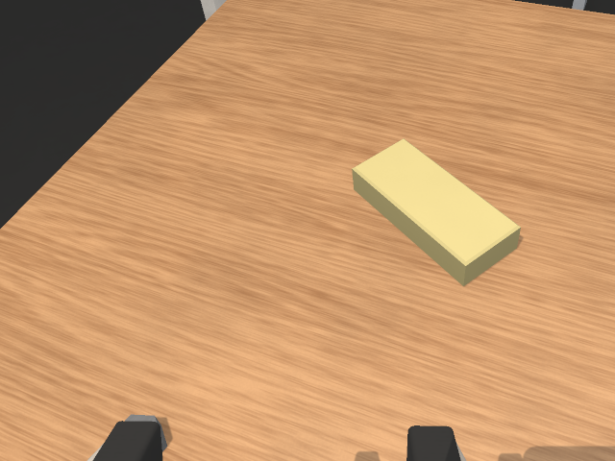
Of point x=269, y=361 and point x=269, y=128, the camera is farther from point x=269, y=128.
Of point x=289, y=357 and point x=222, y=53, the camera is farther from point x=222, y=53.
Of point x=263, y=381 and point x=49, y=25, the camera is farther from point x=49, y=25.
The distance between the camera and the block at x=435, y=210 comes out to 27.7 centimeters.
